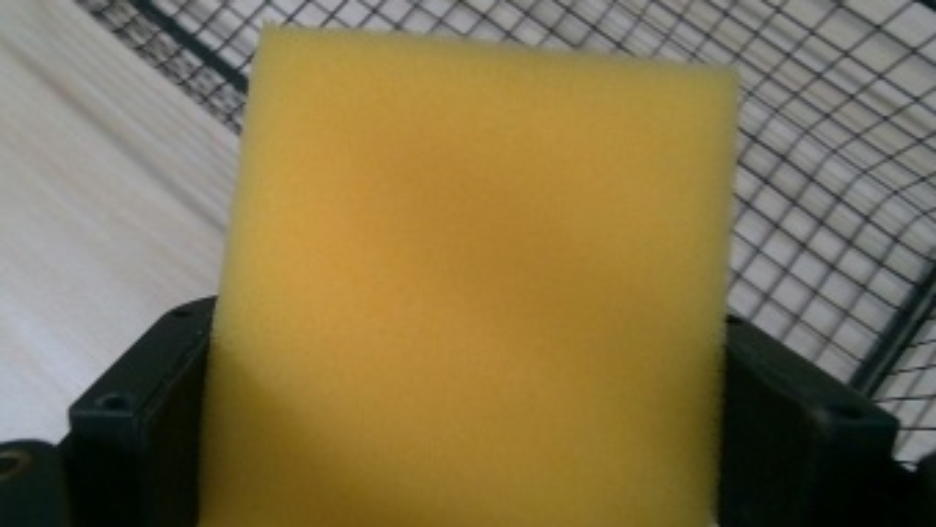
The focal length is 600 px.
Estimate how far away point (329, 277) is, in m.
0.072
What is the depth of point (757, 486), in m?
0.069
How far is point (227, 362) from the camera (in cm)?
7.3
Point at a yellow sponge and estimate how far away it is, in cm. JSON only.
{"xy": [462, 404], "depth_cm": 7.0}
